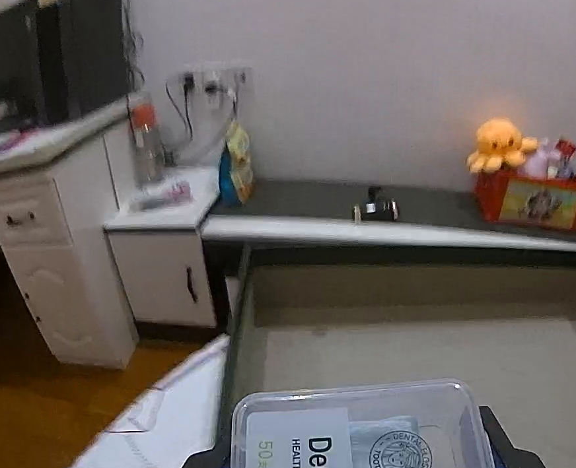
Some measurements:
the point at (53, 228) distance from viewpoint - 93.2 cm
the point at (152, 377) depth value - 116.3 cm
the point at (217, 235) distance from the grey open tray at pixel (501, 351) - 88.9 cm
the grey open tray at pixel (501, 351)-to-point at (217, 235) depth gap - 81.8 cm
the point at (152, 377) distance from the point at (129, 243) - 41.6 cm
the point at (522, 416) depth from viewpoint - 20.6 cm
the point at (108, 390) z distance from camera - 111.9 cm
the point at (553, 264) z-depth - 27.8 cm
